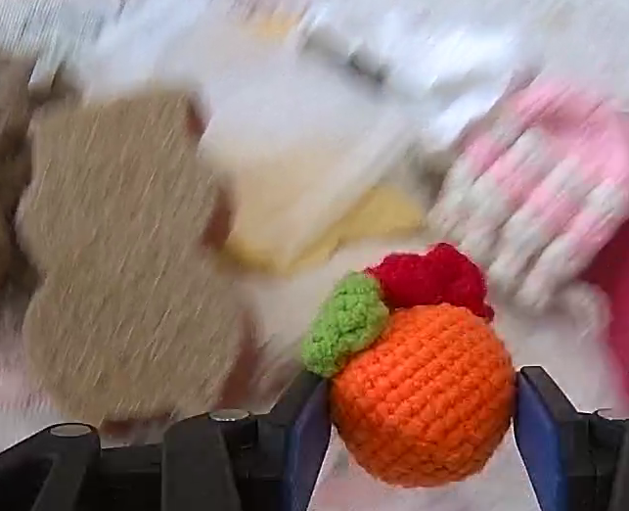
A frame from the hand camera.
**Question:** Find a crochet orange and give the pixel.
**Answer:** (422,405)

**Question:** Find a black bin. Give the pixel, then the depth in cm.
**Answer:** not visible

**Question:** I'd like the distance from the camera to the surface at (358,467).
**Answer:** 26.1 centimetres

